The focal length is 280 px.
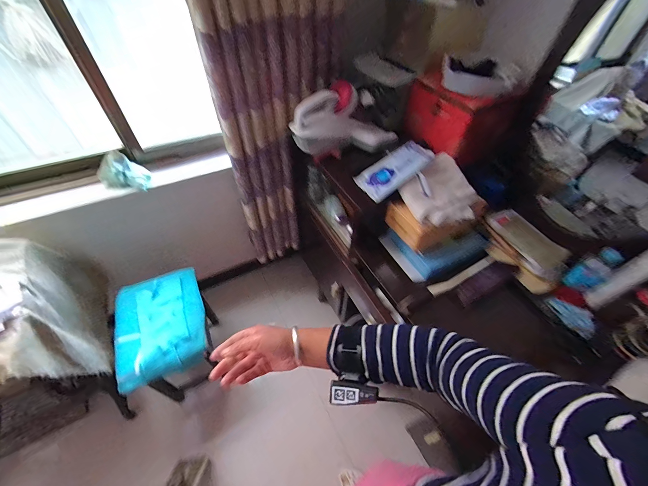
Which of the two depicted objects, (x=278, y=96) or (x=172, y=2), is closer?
(x=278, y=96)

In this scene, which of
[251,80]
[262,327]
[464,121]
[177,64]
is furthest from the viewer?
[177,64]

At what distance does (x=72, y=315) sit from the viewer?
39.49 inches

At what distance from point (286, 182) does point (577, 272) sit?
1.013 m

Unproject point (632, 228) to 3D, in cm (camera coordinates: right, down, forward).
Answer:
(102.5, -5.0, 92.4)

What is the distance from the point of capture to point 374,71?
35.68 inches

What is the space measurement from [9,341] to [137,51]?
137.0 centimetres

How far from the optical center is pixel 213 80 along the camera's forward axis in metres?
0.821

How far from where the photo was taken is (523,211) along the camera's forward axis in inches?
34.99

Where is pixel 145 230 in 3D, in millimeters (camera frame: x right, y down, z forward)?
(-861, -62, 1336)

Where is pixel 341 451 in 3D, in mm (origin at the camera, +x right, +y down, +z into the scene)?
(74, 866, 1152)

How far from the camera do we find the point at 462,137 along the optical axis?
0.800 m

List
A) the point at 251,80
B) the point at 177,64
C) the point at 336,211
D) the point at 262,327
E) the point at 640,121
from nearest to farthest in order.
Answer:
the point at 262,327, the point at 251,80, the point at 336,211, the point at 177,64, the point at 640,121

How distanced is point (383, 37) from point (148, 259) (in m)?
1.396

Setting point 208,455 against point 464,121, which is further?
point 208,455

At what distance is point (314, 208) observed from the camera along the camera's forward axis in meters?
1.147

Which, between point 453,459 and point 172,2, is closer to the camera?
point 453,459

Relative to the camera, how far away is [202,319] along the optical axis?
1080mm

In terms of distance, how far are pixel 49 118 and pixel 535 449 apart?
6.988ft

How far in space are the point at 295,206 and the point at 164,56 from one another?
1.026m

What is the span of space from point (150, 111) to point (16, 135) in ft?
2.063

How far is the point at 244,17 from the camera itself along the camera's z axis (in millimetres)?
752

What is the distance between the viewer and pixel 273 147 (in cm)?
105.1
